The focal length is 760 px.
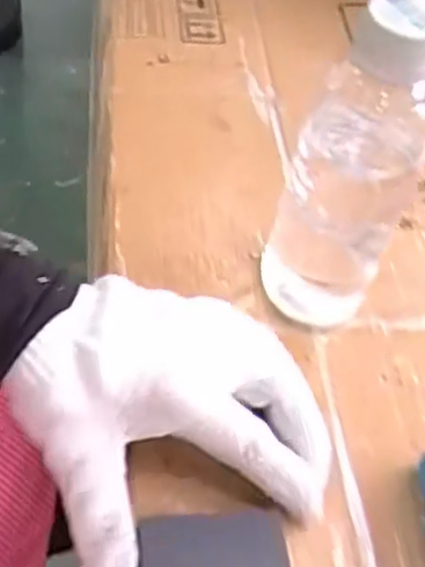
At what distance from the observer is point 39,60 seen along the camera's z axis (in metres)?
1.520

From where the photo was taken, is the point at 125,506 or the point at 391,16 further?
the point at 125,506

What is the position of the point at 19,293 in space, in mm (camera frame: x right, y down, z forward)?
(-80, 4, 314)

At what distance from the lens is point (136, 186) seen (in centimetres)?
46.5

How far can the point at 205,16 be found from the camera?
0.552m

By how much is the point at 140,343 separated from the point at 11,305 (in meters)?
0.058

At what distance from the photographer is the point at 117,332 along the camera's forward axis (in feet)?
1.092

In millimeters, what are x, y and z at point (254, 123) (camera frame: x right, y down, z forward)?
(28, -108, 510)

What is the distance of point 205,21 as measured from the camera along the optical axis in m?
0.550

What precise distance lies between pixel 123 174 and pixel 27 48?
118.1 centimetres

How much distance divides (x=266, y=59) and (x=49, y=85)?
1.109 meters

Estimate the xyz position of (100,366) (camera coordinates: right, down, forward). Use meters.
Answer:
(-0.047, 0.034, 0.320)

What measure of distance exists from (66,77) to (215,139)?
113.6 centimetres

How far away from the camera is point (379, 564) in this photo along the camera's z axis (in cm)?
35.8

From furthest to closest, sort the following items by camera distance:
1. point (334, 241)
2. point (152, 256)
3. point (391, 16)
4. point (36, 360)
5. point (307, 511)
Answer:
point (152, 256) → point (334, 241) → point (307, 511) → point (36, 360) → point (391, 16)

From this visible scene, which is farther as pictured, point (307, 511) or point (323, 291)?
point (323, 291)

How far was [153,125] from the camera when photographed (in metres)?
0.494

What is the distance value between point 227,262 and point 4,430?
0.152 metres

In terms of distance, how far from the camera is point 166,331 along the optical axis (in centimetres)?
35.1

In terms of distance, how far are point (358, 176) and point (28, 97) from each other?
1.312m

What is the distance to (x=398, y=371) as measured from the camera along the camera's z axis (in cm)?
41.2

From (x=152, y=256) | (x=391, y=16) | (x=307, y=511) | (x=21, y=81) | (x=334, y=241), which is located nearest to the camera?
(x=391, y=16)
